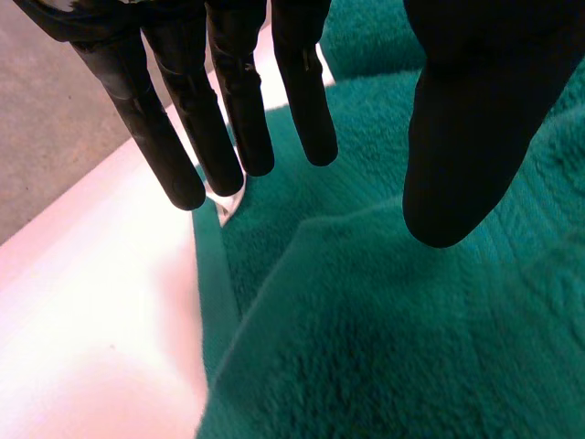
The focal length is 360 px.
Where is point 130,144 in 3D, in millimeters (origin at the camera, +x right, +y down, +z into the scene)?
(-233, -111, 509)

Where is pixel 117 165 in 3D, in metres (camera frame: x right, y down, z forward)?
(-0.232, -0.076, 0.472)

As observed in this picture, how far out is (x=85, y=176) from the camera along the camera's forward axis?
0.490 metres

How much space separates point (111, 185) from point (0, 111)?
16.7 centimetres

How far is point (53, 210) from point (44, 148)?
8.9cm

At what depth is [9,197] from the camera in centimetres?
45.4

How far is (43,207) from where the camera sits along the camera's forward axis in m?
0.480

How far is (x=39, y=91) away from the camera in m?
0.457

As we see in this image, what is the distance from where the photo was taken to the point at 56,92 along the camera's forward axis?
469 millimetres

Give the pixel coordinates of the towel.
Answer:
[384, 320]

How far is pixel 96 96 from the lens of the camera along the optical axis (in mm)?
501

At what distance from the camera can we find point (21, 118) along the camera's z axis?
1.476 feet

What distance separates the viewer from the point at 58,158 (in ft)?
1.588

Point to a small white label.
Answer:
(224, 204)
